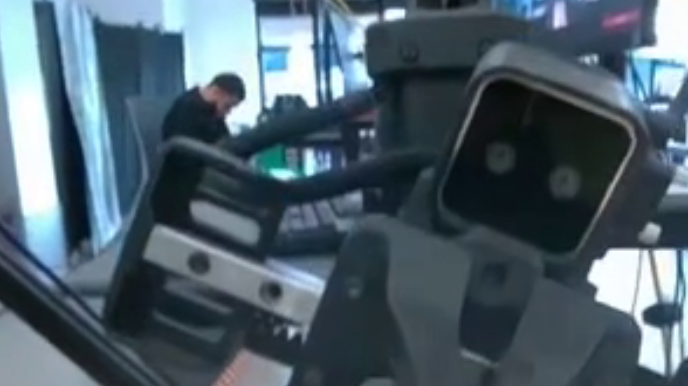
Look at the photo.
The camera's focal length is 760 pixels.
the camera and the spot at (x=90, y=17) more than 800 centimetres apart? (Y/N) N.
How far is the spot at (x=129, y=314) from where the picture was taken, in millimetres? Estimated at 205 millimetres.
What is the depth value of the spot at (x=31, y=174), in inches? Estimated at 199.6 inches.
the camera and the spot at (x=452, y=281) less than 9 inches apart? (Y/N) Y.
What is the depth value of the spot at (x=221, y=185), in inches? Maybe 7.8 inches.
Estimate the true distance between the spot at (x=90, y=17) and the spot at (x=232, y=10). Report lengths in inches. Around 36.0 inches, point to point.
